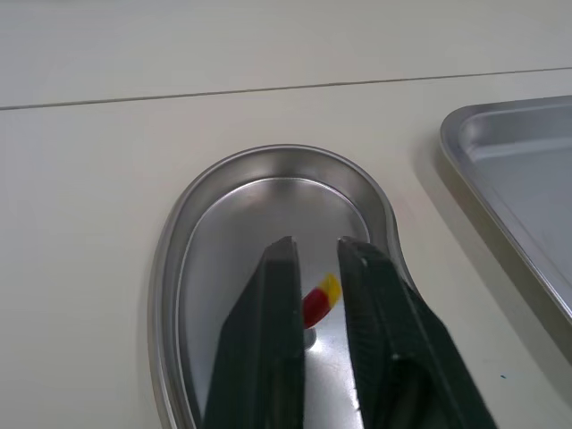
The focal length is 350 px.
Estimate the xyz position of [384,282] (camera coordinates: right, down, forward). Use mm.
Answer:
(20, 14, 72)

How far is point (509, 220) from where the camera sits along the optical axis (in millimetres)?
179

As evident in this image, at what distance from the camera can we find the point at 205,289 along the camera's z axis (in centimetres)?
17.0

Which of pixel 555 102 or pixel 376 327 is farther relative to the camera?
pixel 555 102

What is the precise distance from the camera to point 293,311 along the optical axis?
6.4 centimetres

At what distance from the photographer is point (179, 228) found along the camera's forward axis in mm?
185

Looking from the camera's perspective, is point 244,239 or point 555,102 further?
point 555,102

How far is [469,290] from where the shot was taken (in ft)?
0.610

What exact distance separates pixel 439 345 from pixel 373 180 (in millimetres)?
146

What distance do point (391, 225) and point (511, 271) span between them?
0.074 meters

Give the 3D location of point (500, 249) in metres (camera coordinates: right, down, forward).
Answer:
(0.121, 0.020, 0.198)

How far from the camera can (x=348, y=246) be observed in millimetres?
88

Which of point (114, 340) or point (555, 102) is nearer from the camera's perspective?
point (114, 340)

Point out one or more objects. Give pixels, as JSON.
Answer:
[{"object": "red-yellow capsule", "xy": [320, 302]}]

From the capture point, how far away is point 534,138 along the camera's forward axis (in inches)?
10.84

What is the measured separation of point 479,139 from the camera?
26.3 cm

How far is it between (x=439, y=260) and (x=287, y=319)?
0.516 ft

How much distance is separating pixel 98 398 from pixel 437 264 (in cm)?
17.4
